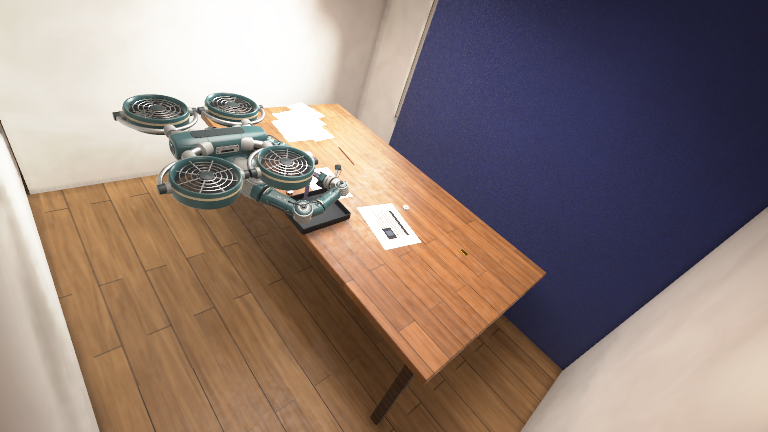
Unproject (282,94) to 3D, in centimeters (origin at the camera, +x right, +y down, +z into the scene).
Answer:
(-92.8, -111.1, 321.5)

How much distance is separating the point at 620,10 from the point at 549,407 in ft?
7.250

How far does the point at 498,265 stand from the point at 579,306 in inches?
30.09

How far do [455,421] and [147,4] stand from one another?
316.3 centimetres

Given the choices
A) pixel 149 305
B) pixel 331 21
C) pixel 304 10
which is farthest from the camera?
pixel 331 21

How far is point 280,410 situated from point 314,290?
2.672 feet

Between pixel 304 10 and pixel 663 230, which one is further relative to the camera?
pixel 304 10

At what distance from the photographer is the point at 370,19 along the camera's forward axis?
332.8cm

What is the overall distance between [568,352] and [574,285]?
538 millimetres

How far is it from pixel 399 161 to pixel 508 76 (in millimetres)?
953

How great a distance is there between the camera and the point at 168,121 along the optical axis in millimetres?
1435

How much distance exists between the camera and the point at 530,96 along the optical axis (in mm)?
2263

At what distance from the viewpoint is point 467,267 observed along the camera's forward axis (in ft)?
6.616

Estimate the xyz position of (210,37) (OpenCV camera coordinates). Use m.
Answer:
(-1.247, -1.283, 2.527)

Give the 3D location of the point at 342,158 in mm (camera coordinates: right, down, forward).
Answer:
(-297, -411, 2514)

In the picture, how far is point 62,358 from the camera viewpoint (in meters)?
1.225

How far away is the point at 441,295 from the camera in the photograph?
1.792 metres

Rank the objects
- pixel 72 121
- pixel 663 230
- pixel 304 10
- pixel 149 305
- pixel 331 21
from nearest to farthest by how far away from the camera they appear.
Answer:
pixel 663 230
pixel 149 305
pixel 72 121
pixel 304 10
pixel 331 21

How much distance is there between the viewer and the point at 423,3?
3.054 metres

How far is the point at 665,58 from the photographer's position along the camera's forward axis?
5.762 feet

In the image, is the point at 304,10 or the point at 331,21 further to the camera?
the point at 331,21

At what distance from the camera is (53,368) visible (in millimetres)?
967
